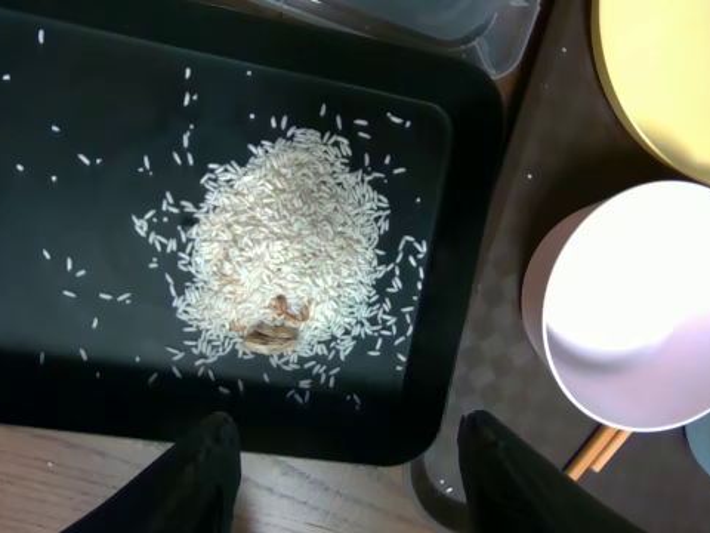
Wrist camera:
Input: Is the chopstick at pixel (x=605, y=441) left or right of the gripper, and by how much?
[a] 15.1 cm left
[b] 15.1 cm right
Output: b
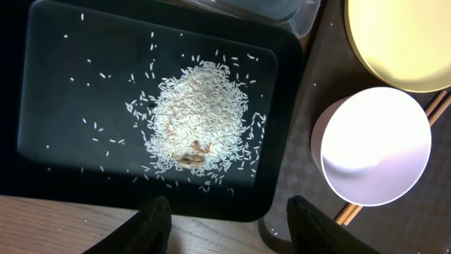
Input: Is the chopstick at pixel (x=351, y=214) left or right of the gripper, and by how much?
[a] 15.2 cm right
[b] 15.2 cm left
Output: a
